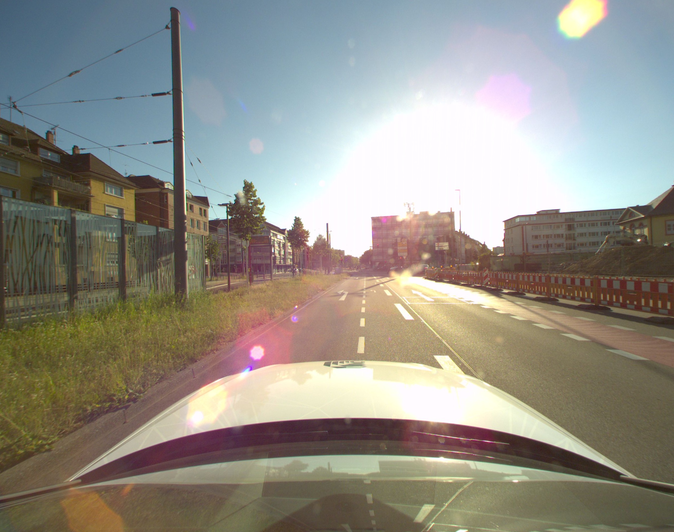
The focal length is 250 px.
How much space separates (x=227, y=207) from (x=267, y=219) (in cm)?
264

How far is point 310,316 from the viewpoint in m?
7.82

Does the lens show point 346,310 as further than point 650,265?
No

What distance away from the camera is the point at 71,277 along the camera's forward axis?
6.00 meters

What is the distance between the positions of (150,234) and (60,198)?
125 feet

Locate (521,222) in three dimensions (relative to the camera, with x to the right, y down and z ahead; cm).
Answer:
(5712, -1339, 7745)

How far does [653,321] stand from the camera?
6.43 metres

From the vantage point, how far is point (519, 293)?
41.7 ft

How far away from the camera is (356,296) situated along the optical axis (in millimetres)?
12770

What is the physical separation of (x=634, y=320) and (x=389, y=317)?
6.41 m

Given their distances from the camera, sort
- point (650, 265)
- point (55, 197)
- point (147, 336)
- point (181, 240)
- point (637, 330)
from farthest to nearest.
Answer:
point (55, 197) > point (650, 265) > point (181, 240) > point (637, 330) > point (147, 336)

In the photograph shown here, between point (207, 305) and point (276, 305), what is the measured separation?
2253mm

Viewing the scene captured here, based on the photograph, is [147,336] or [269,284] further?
[269,284]

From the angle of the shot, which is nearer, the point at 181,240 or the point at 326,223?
the point at 181,240

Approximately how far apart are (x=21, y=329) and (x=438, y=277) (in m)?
27.8

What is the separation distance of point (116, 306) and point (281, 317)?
4172 millimetres

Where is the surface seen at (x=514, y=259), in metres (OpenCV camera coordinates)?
(20.91, -0.80, 29.41)

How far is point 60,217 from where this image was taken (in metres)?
5.87

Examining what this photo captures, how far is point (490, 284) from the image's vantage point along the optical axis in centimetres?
1604

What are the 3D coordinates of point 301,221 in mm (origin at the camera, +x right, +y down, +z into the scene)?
(-3032, -3825, 21948)

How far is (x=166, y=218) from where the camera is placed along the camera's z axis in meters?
46.9

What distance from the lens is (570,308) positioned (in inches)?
336

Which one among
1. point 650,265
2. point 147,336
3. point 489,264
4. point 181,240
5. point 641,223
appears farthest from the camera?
point 641,223
